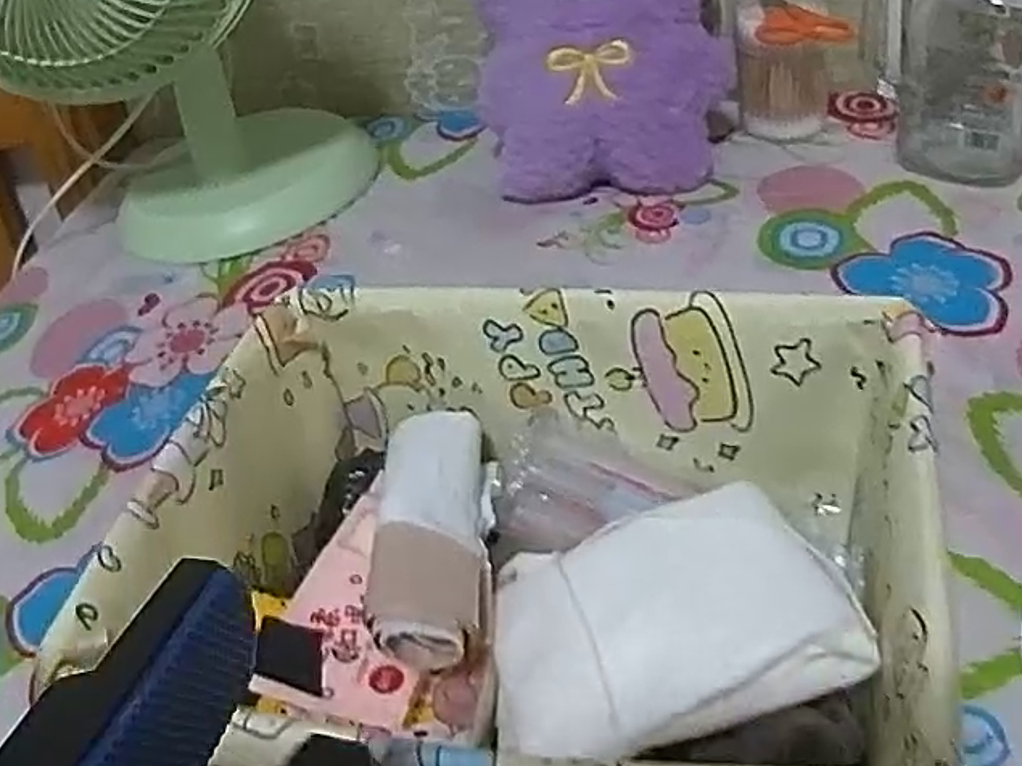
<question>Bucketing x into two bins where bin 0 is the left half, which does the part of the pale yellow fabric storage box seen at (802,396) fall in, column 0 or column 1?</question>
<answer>Column 1.</answer>
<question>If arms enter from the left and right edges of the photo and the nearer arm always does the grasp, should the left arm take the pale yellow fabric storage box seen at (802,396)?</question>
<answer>No.</answer>
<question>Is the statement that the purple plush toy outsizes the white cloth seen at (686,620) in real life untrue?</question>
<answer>No.</answer>
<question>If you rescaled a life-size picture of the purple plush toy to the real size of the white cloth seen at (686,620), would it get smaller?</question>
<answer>Yes.</answer>
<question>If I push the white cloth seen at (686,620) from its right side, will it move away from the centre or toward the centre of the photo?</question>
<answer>Toward the centre.</answer>
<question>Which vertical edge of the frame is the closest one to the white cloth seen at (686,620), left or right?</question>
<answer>Right.</answer>
